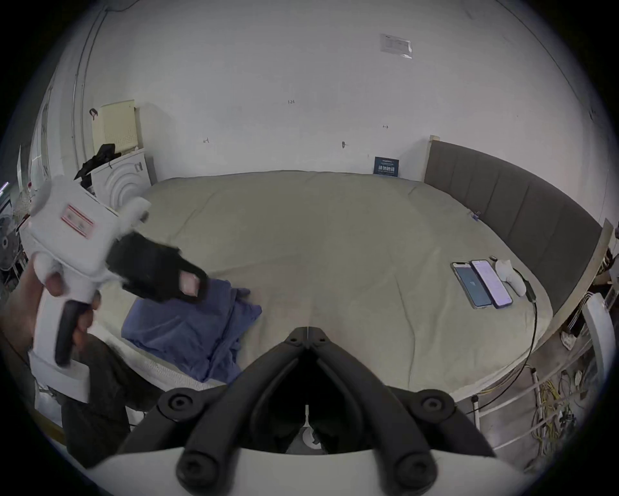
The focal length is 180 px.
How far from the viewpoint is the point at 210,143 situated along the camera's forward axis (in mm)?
1061

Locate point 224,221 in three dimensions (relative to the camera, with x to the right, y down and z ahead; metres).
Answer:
(-0.264, -0.084, 0.528)

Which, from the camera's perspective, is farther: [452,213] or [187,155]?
[187,155]

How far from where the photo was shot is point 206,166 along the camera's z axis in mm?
1161

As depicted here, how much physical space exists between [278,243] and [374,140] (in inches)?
40.50

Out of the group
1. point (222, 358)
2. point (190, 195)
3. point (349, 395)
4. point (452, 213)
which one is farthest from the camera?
point (190, 195)

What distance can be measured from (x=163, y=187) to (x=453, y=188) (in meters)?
1.745

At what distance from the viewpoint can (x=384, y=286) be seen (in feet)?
1.093

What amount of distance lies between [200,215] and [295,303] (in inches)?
19.44

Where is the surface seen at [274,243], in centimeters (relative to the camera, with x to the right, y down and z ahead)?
(-8.5, -1.3, 43.7)

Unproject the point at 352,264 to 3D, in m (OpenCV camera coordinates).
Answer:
(0.092, 0.034, 0.383)

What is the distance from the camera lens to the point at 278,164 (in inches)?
45.27

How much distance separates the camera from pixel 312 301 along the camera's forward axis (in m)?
0.307

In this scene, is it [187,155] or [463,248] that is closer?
[463,248]

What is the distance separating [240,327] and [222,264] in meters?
0.177

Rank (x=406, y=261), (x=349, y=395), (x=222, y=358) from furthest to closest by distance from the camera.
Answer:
(x=406, y=261) > (x=222, y=358) > (x=349, y=395)

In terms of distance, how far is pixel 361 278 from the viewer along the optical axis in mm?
350

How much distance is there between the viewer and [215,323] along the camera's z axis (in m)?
0.220

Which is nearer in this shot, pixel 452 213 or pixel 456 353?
pixel 456 353

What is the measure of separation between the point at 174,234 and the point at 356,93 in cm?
121.9

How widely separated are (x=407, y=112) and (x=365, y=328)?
1301mm

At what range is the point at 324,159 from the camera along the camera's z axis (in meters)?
1.118

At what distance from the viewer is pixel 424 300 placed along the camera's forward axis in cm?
30.2
